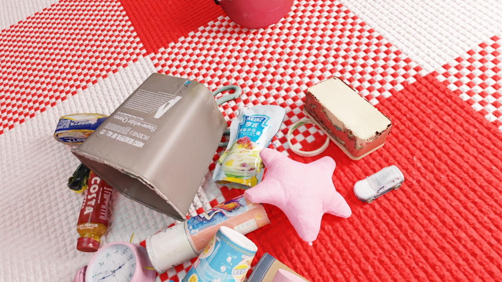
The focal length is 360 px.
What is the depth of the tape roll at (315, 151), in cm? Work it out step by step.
Edges: (292, 124), (321, 153)
Physical span ~ 8.3 cm
Apparent span = sqrt((321 - 292)**2 + (153 - 124)**2) = 41 px
Depth = focal length * physical span / apparent span = 360 * 8.3 / 41 = 72.9 cm
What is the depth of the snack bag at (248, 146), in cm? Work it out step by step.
Edges: (263, 105), (233, 187)
Physical span ~ 17.8 cm
Apparent span = sqrt((263 - 233)**2 + (187 - 105)**2) = 87 px
Depth = focal length * physical span / apparent span = 360 * 17.8 / 87 = 73.7 cm
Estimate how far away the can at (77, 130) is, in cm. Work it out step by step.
Edges: (59, 118), (106, 118)
Physical span ~ 11.2 cm
Apparent span = 106 - 59 = 47 px
Depth = focal length * physical span / apparent span = 360 * 11.2 / 47 = 85.8 cm
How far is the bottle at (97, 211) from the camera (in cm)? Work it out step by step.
Edges: (100, 178), (84, 252)
Physical span ~ 15.4 cm
Apparent span = sqrt((100 - 84)**2 + (252 - 178)**2) = 76 px
Depth = focal length * physical span / apparent span = 360 * 15.4 / 76 = 72.9 cm
